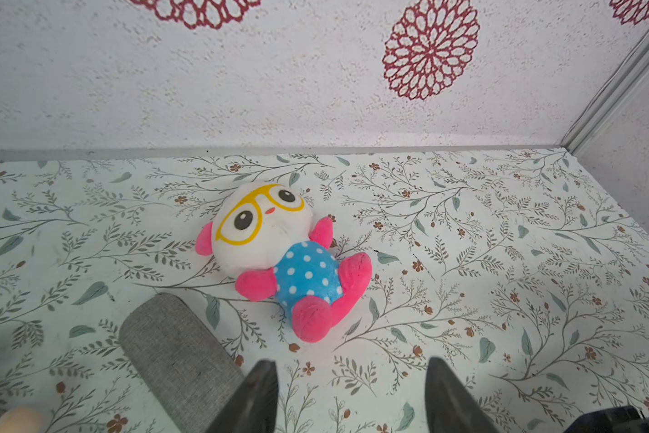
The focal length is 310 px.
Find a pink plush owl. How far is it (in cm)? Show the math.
Location: (264, 247)
Endpoints: (222, 205), (350, 310)
Apparent size = sqrt((350 - 222)**2 + (310 - 205)**2) = 166 px
Real size ~ 18.2 cm
Distance = focal length * real size / apparent size = 310 * 18.2 / 166 = 34.0 cm
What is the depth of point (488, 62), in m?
0.542
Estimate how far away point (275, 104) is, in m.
0.496
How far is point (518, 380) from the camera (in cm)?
35.4
